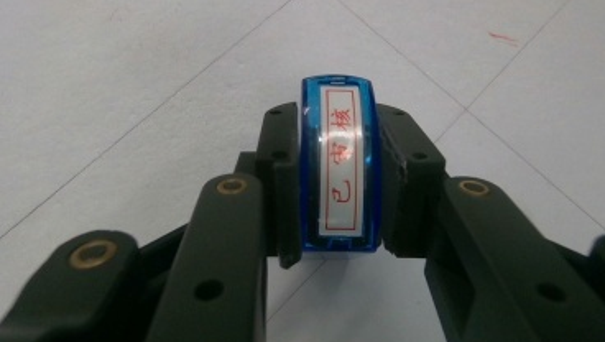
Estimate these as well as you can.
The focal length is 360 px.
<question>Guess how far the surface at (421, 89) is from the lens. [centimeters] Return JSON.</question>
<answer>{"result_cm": 15.3}</answer>
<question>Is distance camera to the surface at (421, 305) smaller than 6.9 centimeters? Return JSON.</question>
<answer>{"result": false}</answer>
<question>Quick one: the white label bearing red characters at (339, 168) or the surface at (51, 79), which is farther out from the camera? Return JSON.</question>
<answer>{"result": "surface at (51, 79)"}</answer>
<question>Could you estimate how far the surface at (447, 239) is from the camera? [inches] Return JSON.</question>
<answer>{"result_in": 3.1}</answer>
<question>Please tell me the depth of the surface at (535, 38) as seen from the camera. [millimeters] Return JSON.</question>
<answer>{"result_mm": 160}</answer>
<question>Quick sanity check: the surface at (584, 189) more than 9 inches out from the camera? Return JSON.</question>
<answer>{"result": false}</answer>
